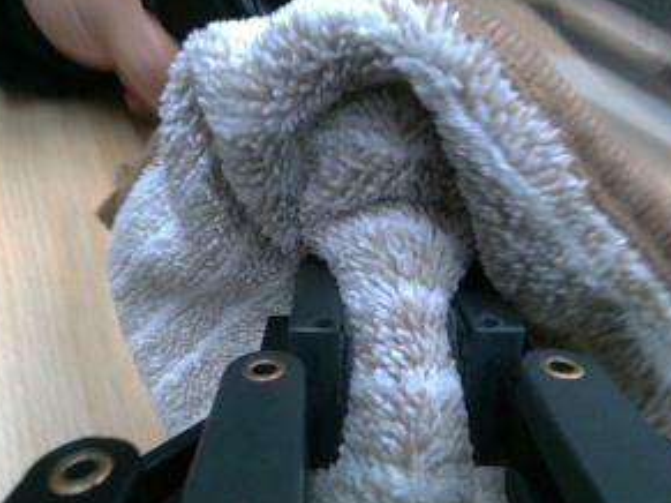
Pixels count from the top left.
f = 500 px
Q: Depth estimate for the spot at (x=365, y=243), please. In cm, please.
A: Approximately 8.2cm.
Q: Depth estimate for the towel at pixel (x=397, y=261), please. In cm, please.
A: Approximately 8.0cm.
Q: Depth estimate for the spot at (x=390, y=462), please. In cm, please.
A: Approximately 7.1cm.
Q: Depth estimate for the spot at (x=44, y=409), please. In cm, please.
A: Approximately 14.5cm.
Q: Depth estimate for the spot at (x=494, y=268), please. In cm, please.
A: Approximately 8.3cm.
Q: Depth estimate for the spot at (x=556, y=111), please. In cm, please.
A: Approximately 7.6cm.
